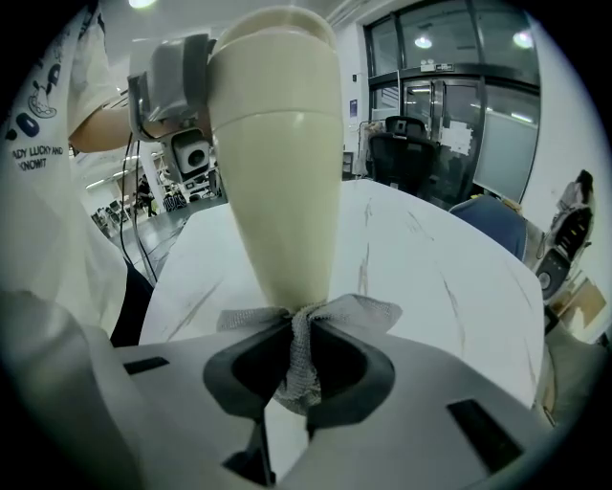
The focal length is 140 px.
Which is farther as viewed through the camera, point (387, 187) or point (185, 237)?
point (387, 187)

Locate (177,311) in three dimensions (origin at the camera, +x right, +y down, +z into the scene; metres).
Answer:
(-0.156, 0.079, 0.137)

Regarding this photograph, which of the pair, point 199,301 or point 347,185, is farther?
point 347,185

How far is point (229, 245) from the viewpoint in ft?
0.79

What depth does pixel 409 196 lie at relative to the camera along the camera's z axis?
39.7 cm

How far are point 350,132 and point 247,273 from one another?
428.2 centimetres

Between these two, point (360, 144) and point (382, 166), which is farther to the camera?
point (360, 144)

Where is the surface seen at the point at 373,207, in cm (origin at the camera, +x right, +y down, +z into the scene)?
(18.1, -10.5, 34.1)

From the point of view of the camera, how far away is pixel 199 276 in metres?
0.18

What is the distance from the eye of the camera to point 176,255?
0.23 m

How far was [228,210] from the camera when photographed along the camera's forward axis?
376mm

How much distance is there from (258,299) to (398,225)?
29.1cm

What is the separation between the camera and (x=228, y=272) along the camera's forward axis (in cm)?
19.0

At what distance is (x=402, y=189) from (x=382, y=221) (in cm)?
100.5

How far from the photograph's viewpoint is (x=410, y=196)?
1.300 ft

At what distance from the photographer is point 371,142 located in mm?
905

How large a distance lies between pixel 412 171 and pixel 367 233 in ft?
3.38

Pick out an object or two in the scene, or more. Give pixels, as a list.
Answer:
- grey cloth (368, 311)
